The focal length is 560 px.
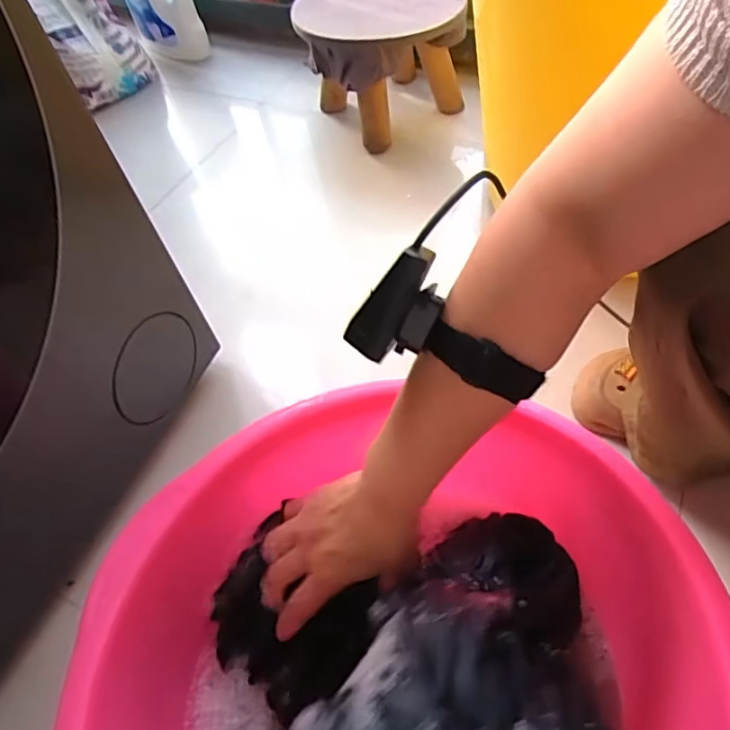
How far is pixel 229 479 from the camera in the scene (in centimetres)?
42.6

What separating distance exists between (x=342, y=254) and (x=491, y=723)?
0.845 meters

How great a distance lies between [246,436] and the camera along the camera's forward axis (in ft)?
1.377

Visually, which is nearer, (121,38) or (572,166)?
(572,166)

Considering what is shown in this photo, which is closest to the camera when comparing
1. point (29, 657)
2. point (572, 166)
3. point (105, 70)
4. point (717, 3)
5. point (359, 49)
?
point (717, 3)

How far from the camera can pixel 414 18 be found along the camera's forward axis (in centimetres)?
80.2

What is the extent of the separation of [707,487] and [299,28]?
0.815 m

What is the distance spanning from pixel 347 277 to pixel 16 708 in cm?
72.5

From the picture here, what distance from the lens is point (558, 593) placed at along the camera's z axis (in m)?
0.418

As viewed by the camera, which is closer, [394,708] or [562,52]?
[394,708]

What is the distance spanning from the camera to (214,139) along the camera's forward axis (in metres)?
1.133

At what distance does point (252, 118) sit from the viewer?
1.058 metres

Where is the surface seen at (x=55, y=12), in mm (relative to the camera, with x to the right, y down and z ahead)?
(-501, -582, 970)

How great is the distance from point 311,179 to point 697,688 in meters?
0.934

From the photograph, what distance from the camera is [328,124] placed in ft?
3.260

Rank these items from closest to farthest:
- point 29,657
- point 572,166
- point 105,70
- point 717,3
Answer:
point 717,3 < point 572,166 < point 29,657 < point 105,70

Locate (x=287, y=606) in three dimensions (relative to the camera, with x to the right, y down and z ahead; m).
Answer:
(-0.054, 0.176, 0.427)

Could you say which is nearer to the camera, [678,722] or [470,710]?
[470,710]

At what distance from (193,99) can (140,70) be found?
100mm

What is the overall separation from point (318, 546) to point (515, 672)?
0.492 feet

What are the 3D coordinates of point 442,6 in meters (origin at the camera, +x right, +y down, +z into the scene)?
(0.117, -0.529, 0.806)

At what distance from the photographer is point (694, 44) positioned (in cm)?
18.1

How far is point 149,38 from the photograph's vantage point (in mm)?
1141
